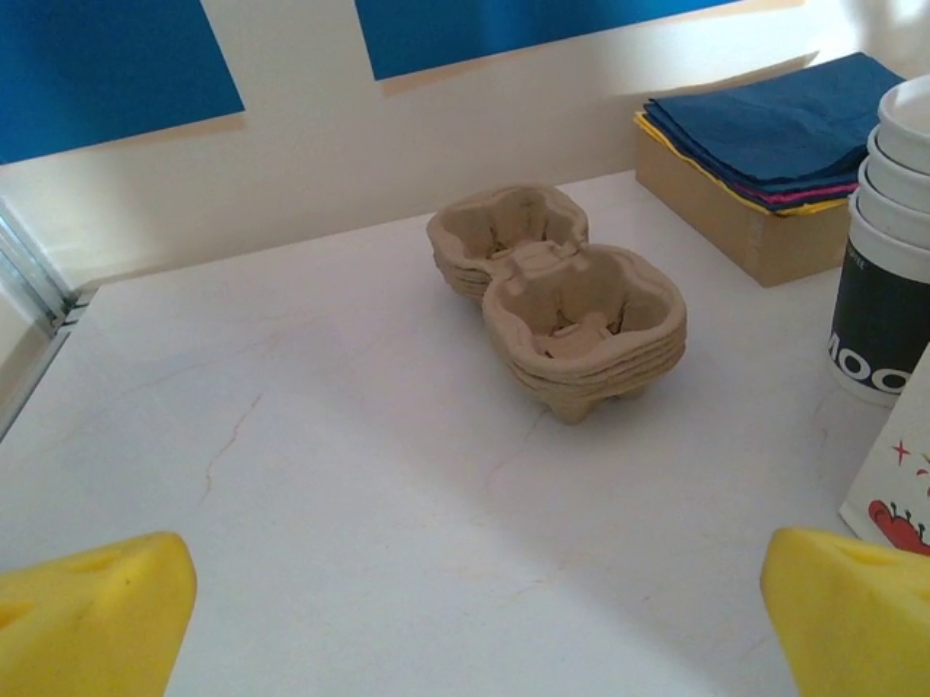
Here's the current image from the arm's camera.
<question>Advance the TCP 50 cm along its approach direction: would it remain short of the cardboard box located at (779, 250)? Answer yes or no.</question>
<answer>No.</answer>
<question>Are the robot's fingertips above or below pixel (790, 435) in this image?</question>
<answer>Below.</answer>
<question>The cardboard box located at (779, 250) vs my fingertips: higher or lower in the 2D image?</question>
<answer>Higher.</answer>
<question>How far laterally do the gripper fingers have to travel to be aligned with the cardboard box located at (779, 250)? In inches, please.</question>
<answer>8 to the right</answer>
